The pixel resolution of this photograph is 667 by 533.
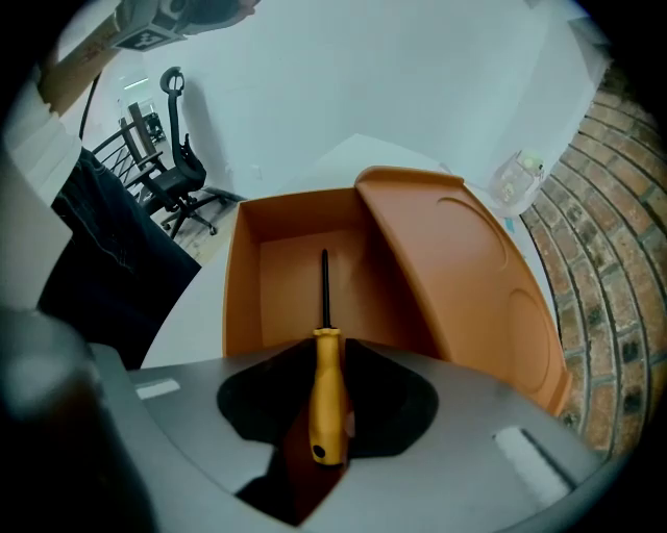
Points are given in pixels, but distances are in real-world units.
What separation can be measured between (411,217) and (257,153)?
0.983 m

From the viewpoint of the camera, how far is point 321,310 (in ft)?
0.418

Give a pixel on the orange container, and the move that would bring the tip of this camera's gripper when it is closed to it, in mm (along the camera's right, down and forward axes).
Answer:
(244, 293), offset (-56, -32, -5)

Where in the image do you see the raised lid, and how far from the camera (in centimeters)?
(460, 271), 8.5 centimeters

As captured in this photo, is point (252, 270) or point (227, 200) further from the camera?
point (227, 200)

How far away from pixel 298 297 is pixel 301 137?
2.478ft

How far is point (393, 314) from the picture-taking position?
0.422 feet

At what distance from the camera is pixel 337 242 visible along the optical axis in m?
0.163

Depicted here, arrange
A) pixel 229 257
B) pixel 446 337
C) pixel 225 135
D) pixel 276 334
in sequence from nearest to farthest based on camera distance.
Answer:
pixel 446 337
pixel 229 257
pixel 276 334
pixel 225 135

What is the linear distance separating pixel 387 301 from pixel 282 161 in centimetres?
87.5

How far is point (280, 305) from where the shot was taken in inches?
5.05

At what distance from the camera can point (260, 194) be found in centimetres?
98.5

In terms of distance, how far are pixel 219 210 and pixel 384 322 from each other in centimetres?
147.7

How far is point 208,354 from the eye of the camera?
0.103m

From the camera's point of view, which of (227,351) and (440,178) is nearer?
(227,351)

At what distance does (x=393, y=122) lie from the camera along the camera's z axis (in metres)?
0.413

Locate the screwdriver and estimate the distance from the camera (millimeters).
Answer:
(326, 363), 98 millimeters

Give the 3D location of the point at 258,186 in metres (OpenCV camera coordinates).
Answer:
(-0.498, -0.514, 0.934)

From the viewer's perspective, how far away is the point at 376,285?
0.142 m

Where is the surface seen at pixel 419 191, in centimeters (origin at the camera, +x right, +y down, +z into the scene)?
(7.9, -6.6, 12.5)
